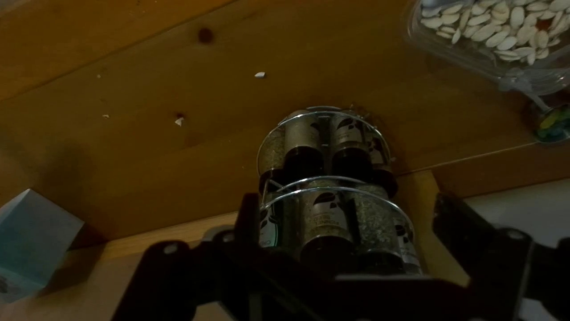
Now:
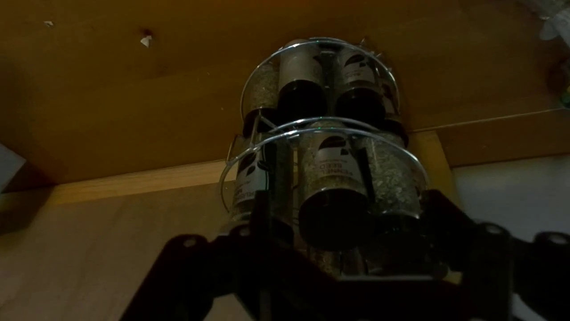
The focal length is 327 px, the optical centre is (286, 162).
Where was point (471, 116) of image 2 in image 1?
[461, 154]
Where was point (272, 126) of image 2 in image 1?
[280, 186]
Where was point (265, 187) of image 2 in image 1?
[275, 237]
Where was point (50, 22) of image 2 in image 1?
[107, 115]
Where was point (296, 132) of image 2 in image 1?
[296, 192]
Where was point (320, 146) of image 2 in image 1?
[315, 202]
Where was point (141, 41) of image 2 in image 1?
[176, 122]
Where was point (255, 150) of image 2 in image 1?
[267, 208]
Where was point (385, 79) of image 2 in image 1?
[375, 133]
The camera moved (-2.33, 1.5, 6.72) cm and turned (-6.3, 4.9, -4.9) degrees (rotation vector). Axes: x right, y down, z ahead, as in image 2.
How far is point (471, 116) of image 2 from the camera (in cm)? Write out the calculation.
In image 1: (461, 154)
Lens distortion: small
Corrected for the turn = (461, 154) rotated by (6.3, -4.9, 4.9) degrees = (429, 132)
Shift in x = 429 - 471 = -42 px
Pixels from centre = 429 - 286 = 143 px
Depth = (focal length * move right - pixels from centre * move ahead) / shift = (327 * (-2.33) - 143 * 6.72) / (-42) = (-761.91 - 960.96) / (-42) = -1722.87 / (-42) = 41.0 cm
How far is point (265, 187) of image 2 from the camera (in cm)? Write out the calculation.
In image 1: (275, 237)
Lens distortion: small
Corrected for the turn = (275, 237) rotated by (6.3, -4.9, 4.9) degrees = (243, 198)
Shift in x = 243 - 265 = -22 px
Pixels from centre = 243 - 286 = -43 px
Depth = (focal length * move right - pixels from centre * move ahead) / shift = (327 * (-2.33) - (-43) * 6.72) / (-22) = (-761.91 - (-288.96)) / (-22) = -472.95 / (-22) = 21.5 cm
